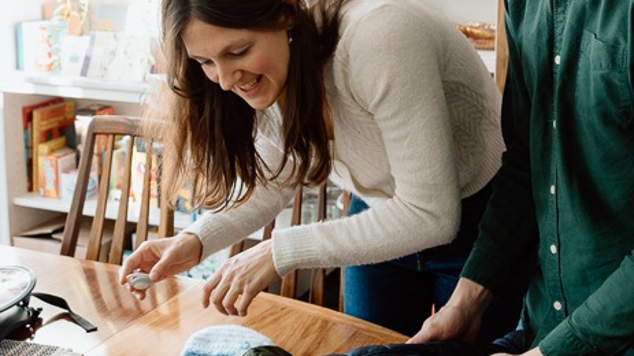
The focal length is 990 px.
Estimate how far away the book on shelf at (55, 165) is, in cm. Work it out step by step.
Edges: (55, 138), (55, 199)
Actual size: about 20.6 cm
Size in pixels = 199 - 138 = 61 px
Depth = focal length * actual size / size in pixels = 990 * 20.6 / 61 = 334.3 cm
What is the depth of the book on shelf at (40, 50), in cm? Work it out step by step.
Edges: (40, 19), (40, 74)
Actual size: about 18.4 cm
Size in pixels = 74 - 19 = 55 px
Depth = focal length * actual size / size in pixels = 990 * 18.4 / 55 = 331.2 cm
